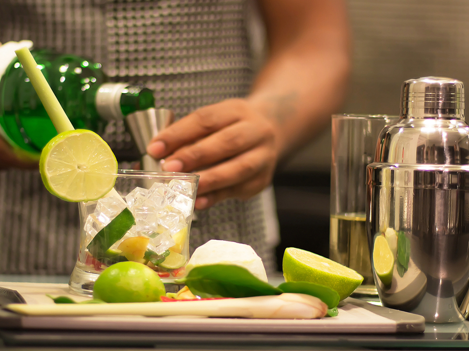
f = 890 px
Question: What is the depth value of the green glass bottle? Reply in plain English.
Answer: Roughly 88.5 centimeters.

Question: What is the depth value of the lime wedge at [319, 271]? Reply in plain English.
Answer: Roughly 65.1 centimeters.

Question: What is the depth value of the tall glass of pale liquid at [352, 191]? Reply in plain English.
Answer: Roughly 75.1 centimeters.

